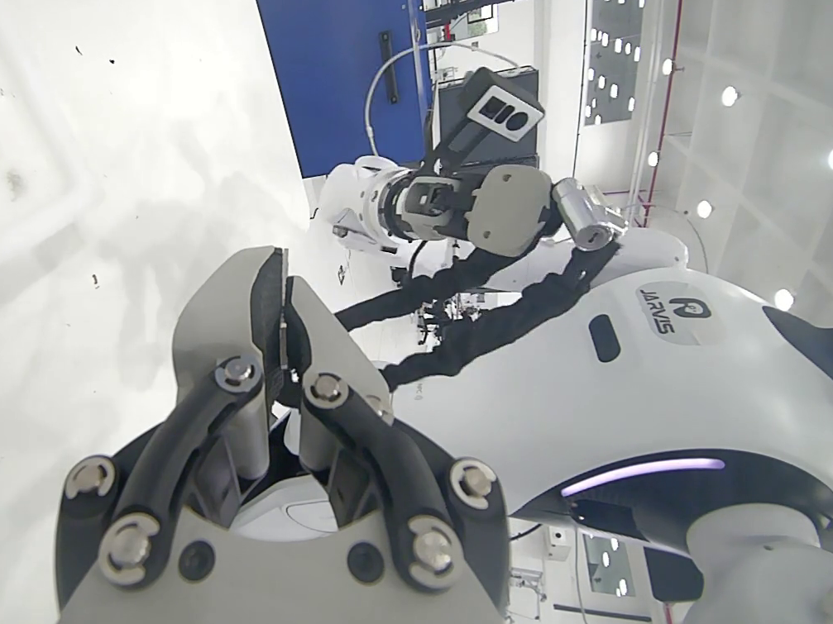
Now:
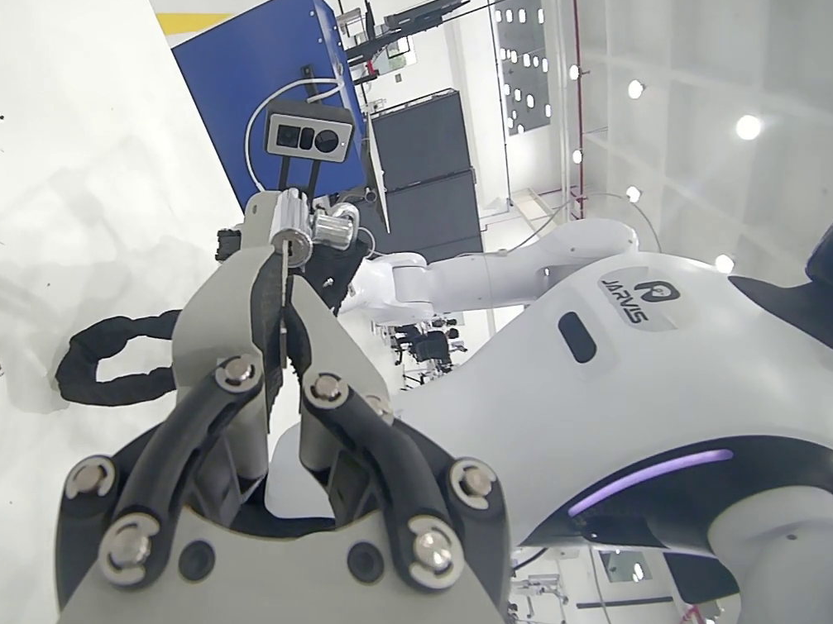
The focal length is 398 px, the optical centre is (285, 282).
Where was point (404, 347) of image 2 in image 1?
[431, 328]
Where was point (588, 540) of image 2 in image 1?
[575, 521]
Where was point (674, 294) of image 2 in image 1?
[706, 313]
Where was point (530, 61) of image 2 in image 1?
[622, 47]
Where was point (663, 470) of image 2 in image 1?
[657, 468]
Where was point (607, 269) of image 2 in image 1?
[649, 279]
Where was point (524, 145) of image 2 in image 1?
[598, 138]
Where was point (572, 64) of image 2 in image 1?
[667, 58]
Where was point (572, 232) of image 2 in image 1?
[626, 240]
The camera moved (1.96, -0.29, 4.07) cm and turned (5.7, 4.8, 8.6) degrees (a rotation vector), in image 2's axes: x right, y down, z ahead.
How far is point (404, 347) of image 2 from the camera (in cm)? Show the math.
Match in image 1: (431, 328)
Lens distortion: small
Corrected for the turn = (431, 328) rotated by (-5.7, -4.8, -8.6) degrees = (404, 347)
Parallax in x = 404 - 404 = 0 px, too small to triangulate
Estimated depth ≈ 608.6 cm
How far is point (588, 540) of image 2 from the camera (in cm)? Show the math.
Match in image 1: (575, 521)
Lens distortion: too large to triangulate
Estimated depth ≈ 36.5 cm
